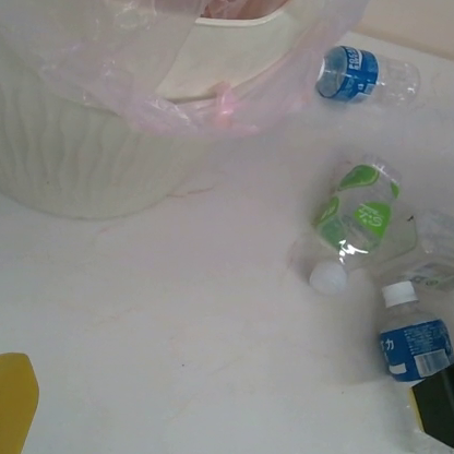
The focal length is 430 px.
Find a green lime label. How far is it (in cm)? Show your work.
Position in the image: (363, 175)
Endpoints: (343, 179), (379, 172)
Apparent size = √((379 - 343)² + (179 - 172)²) = 37 px
True size ≈ 3.7 cm
Distance from the camera = focal length · true size / apparent size = 430 · 3.7 / 37 = 43.0 cm
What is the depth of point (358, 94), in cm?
52.2
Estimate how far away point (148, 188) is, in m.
0.332
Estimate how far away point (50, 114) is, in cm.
21.2
